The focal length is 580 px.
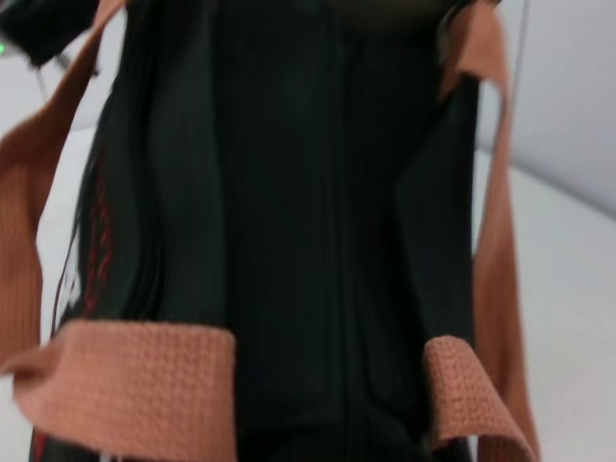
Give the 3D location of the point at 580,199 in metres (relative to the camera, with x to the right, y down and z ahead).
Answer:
(0.250, -0.031, 0.553)

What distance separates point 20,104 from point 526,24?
62.0 centimetres

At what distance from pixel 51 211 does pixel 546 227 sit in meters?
0.480

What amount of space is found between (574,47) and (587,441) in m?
0.336

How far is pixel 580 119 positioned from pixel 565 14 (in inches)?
3.63

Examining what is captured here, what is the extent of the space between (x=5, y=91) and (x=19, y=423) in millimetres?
535

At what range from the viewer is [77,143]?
0.748 m

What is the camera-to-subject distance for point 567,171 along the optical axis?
566 mm

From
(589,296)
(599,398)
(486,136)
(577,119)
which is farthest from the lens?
(486,136)

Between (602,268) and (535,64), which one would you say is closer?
(602,268)

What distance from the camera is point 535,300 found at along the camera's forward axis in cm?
43.8

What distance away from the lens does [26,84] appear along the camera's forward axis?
760 millimetres

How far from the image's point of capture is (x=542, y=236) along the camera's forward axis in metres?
0.505

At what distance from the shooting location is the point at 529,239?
50.3 centimetres

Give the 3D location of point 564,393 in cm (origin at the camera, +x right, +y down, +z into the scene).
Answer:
(15.5, 9.9, 36.4)

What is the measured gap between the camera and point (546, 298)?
1.438 ft

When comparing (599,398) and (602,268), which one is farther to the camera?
(602,268)

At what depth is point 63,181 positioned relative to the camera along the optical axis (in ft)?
2.160

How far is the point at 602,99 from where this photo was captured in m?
0.502

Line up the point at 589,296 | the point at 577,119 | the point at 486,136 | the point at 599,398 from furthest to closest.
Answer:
the point at 486,136 → the point at 577,119 → the point at 589,296 → the point at 599,398

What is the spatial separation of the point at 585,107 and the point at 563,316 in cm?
20.7

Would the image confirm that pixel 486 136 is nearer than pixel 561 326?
No

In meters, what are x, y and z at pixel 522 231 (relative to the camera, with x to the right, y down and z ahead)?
(0.182, -0.001, 0.513)
